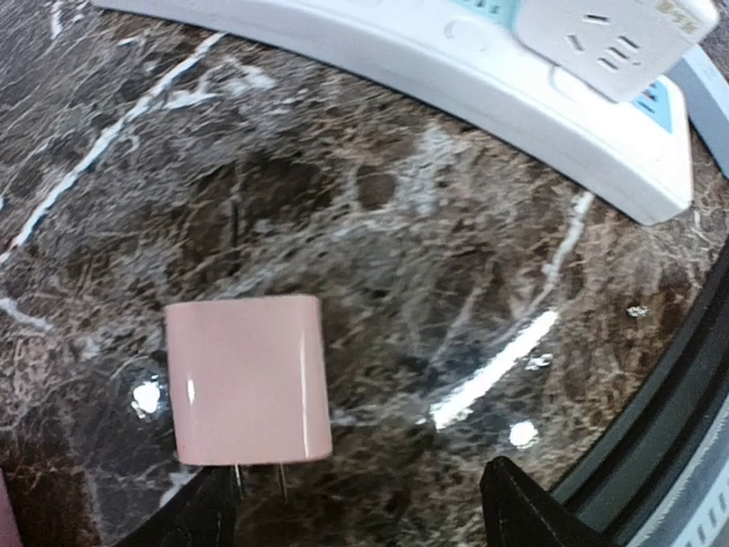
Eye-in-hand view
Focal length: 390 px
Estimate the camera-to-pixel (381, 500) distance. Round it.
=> Along the camera's viewing axis, pixel (381, 500) is 4 in out.
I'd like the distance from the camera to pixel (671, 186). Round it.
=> The estimated depth of pixel (671, 186) from the camera is 5 in.
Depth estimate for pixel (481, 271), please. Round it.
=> From where the picture was taken, pixel (481, 271) is about 5 in away.
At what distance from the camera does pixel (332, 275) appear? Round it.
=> In camera coordinates, pixel (332, 275) has a depth of 5 in.
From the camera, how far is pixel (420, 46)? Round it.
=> Pixel (420, 46) lies at roughly 5 in from the camera.
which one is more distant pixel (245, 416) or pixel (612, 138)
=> Of the two, pixel (245, 416) and pixel (612, 138), the farther is pixel (612, 138).
